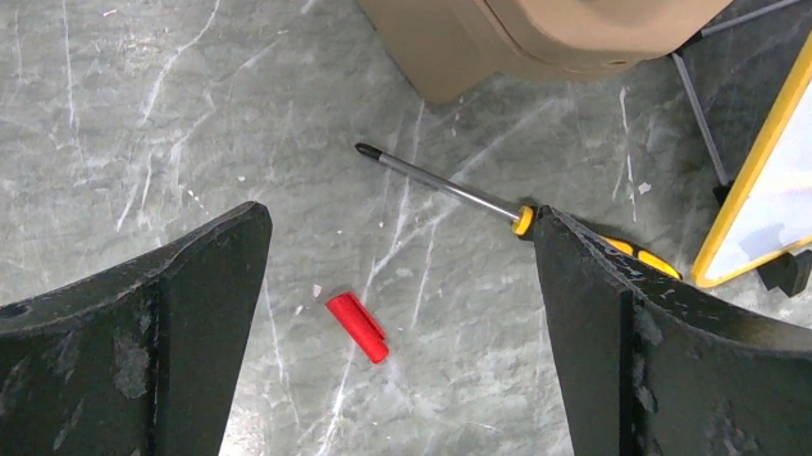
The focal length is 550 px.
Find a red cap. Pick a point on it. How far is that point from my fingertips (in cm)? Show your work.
Where the fingertips would meet: pixel (399, 217), depth: about 14.9 cm
Red cap: pixel (356, 325), depth: about 28.8 cm
Forward = object depth - fingertip depth = 28.8 - 14.9 = 13.9 cm
Right of the fingertips: about -2.8 cm
Down from the fingertips: about 7.3 cm
Straight-line distance = sqrt(forward^2 + right^2 + down^2) = sqrt(13.9^2 + (-2.8)^2 + 7.3^2) = 15.9 cm
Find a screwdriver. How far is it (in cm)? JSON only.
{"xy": [445, 187], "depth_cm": 31.1}
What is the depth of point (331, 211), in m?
0.30
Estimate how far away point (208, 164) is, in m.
0.29
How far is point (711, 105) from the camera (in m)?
0.36
